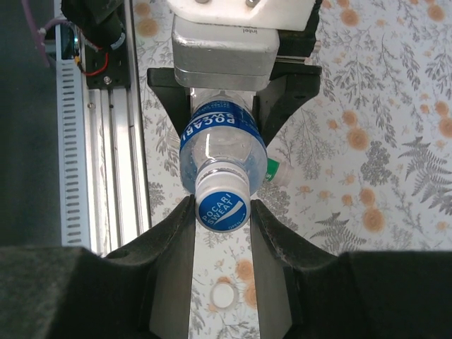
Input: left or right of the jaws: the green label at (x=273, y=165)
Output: right
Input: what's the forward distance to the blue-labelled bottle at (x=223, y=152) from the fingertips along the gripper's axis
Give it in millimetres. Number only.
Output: 33
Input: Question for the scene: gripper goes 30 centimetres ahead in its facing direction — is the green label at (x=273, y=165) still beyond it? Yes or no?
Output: no
